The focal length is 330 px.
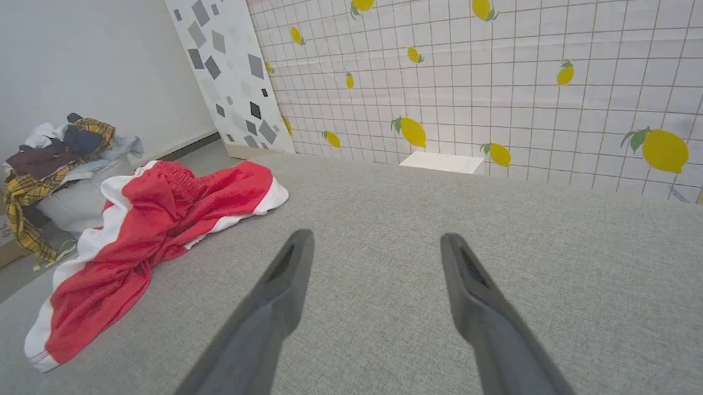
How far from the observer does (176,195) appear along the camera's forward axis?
0.353m

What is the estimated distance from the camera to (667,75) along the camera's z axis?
0.570 meters

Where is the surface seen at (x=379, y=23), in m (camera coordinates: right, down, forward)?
(0.074, -0.456, 0.877)

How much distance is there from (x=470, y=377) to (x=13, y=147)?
6.373ft

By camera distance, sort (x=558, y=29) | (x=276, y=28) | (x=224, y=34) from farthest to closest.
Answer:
(x=224, y=34) > (x=276, y=28) > (x=558, y=29)

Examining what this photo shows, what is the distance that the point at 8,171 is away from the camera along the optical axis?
1.205 m

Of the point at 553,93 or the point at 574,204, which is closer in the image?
the point at 574,204

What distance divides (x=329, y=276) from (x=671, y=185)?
78.0 centimetres

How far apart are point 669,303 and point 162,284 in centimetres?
39.9

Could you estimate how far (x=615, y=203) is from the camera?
287mm

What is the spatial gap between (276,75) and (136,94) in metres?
0.993

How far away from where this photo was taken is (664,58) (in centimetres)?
56.2

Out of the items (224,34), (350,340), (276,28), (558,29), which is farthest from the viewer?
(224,34)

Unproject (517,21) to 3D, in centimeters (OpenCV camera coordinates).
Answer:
(34.9, -37.1, 68.4)

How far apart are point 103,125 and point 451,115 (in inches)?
50.25

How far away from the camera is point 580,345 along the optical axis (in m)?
0.177

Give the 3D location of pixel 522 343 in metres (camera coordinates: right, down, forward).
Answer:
(0.036, 0.031, 0.066)

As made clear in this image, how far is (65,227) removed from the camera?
53.67 inches

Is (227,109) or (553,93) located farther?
(227,109)

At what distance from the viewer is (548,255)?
0.793ft

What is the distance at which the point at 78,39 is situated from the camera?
1.491 m

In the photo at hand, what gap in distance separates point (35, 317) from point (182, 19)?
141.1 cm
